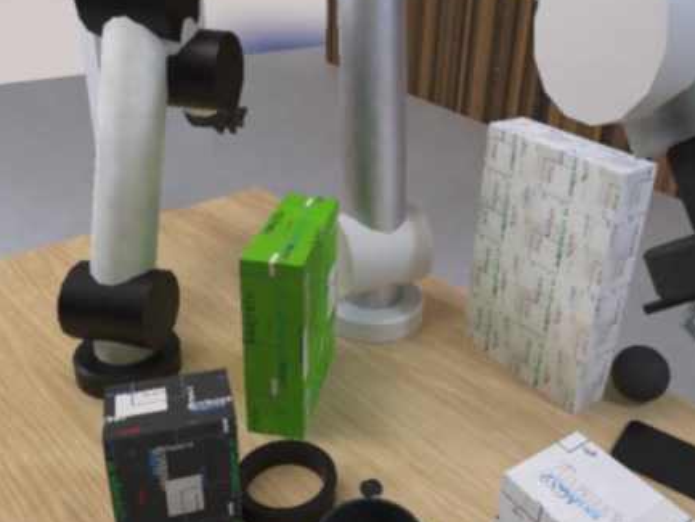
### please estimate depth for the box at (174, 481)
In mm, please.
517

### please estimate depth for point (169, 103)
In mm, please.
770

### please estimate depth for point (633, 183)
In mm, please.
644

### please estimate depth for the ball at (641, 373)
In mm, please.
750

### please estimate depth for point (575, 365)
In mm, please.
742

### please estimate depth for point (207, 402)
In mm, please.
521

